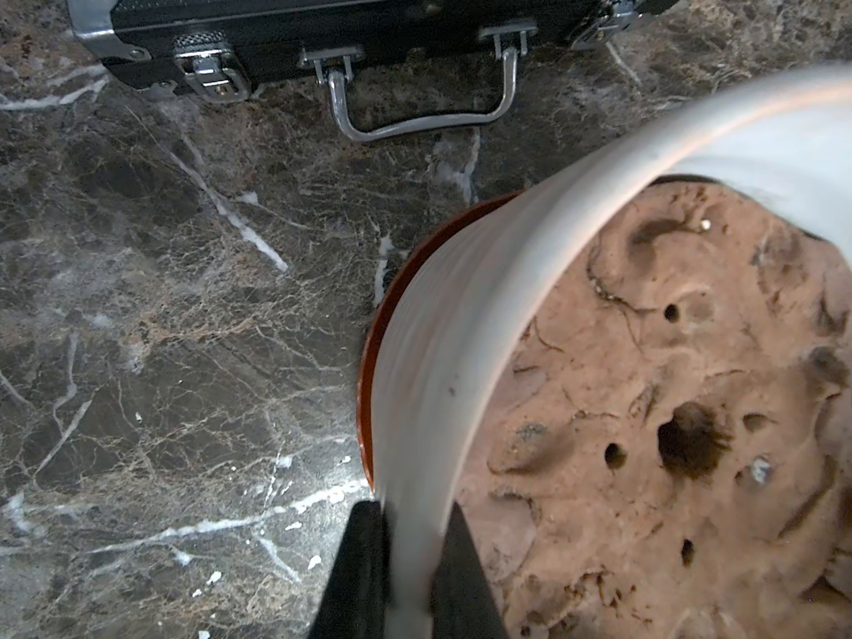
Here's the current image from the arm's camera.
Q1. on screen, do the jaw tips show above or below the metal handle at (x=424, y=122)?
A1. below

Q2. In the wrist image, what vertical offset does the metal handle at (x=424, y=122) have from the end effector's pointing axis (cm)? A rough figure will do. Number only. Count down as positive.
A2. -6

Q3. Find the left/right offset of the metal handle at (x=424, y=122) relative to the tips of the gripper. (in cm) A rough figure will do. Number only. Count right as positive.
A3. 1

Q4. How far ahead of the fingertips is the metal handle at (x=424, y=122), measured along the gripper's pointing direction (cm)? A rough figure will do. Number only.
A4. 19

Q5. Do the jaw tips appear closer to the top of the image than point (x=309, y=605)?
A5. yes

